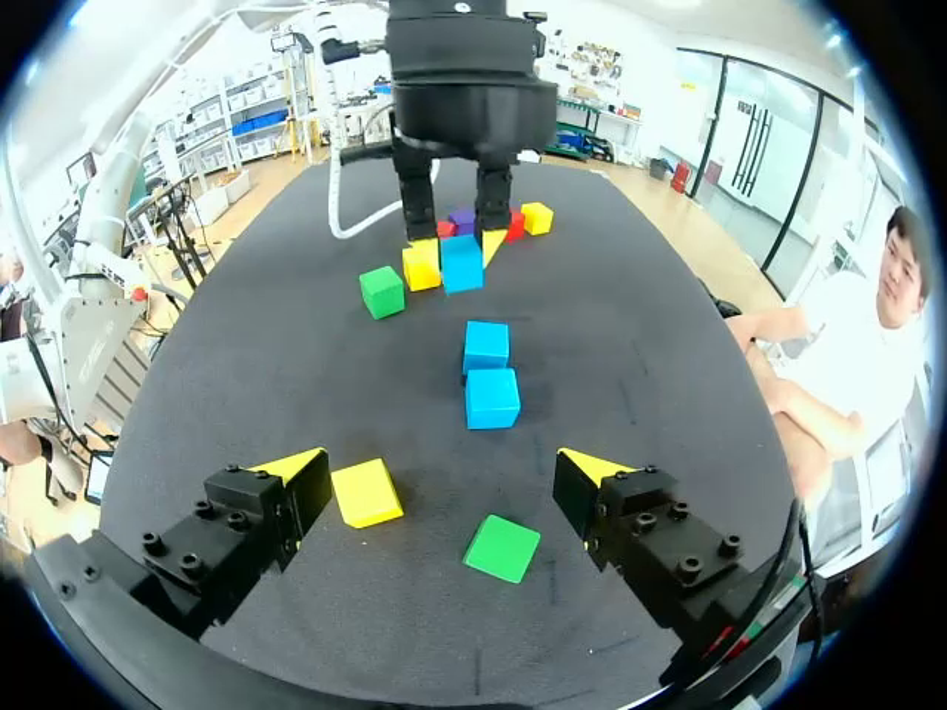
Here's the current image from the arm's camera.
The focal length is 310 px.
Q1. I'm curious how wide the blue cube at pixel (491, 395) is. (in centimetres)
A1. 3 cm

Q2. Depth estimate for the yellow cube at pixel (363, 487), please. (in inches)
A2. 6 in

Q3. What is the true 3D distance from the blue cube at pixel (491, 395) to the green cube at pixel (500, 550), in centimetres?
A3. 9 cm

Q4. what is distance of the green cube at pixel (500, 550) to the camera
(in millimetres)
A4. 128 mm

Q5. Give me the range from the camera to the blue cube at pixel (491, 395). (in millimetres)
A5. 189 mm

